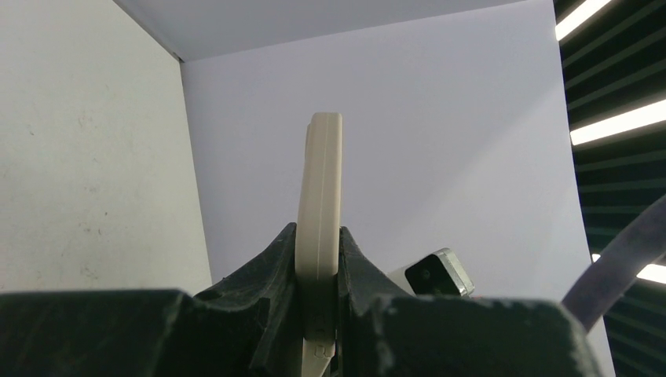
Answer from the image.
Looking at the point at (524, 232) and the point at (578, 17), the one further back is the point at (578, 17).
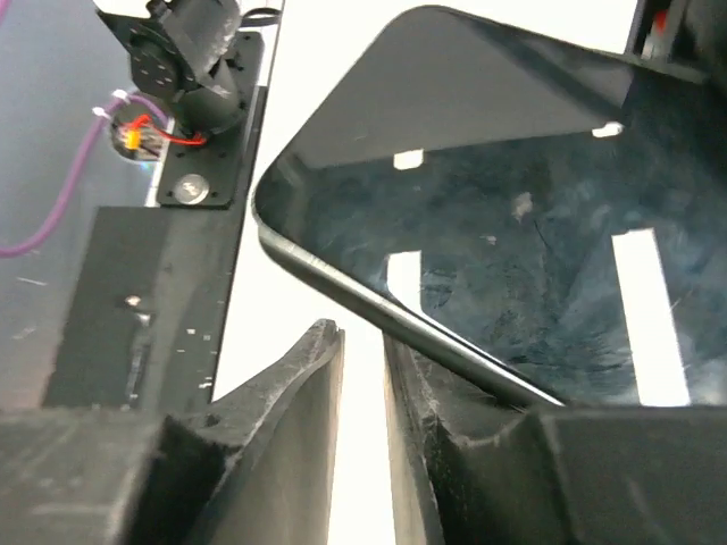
Looking at the point at (725, 134) and the point at (147, 285), the one further back is the point at (147, 285).
